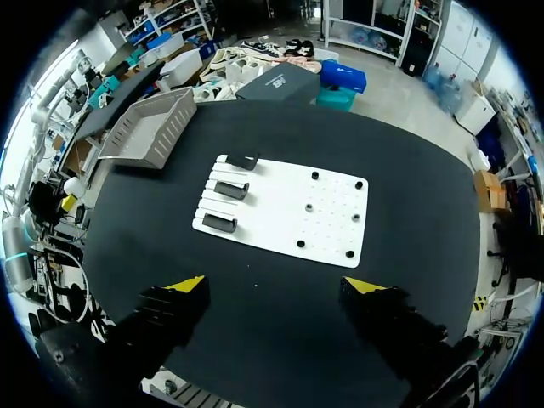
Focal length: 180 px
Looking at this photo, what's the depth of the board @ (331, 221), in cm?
28.2 centimeters
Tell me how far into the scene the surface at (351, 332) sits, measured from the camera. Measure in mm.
231 millimeters
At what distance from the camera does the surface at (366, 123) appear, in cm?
34.2 centimeters
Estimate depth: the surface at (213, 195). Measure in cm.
32.3 centimeters
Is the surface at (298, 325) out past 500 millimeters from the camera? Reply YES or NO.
NO
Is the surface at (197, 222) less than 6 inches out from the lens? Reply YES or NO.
NO
